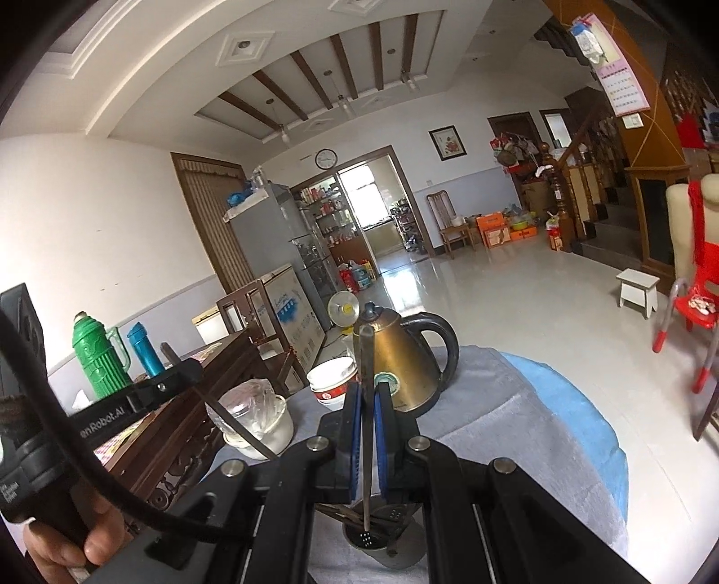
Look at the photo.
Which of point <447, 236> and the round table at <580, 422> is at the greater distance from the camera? point <447, 236>
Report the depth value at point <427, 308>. 2.69 m
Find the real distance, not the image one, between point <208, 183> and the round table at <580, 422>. 3.59 m
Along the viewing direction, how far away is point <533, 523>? 0.05 m
